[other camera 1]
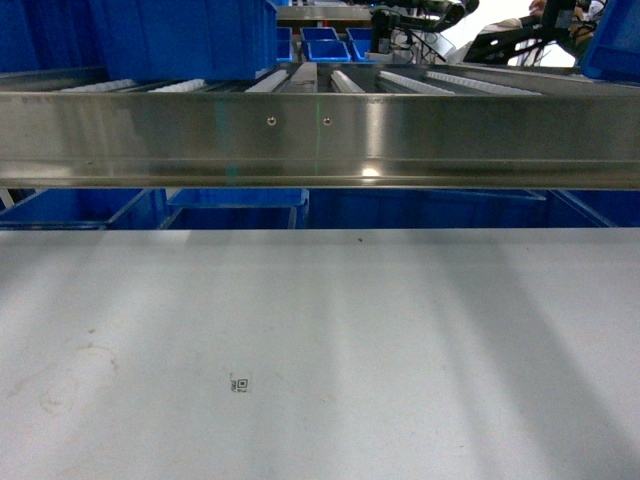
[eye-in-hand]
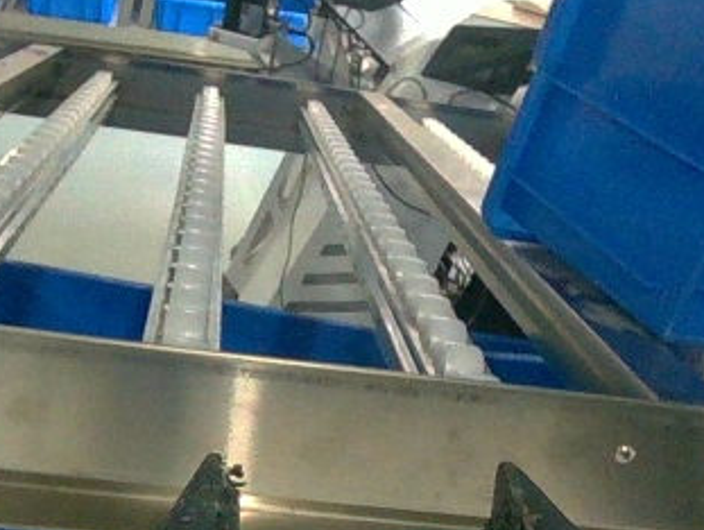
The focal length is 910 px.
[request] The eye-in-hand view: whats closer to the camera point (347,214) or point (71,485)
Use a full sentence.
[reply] Checking point (347,214) against point (71,485), the one with less depth is point (71,485).
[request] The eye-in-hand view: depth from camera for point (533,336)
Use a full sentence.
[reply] The camera depth at point (533,336) is 51.9 centimeters.
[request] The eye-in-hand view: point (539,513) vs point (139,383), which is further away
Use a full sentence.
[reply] Of point (539,513) and point (139,383), the more remote from the camera is point (139,383).
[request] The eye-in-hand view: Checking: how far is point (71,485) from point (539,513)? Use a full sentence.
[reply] Between point (71,485) and point (539,513), the distance is 29.3 centimeters.
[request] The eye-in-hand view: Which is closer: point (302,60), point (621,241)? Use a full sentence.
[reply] Weighing point (302,60) against point (621,241) for camera distance, the nearer is point (621,241).
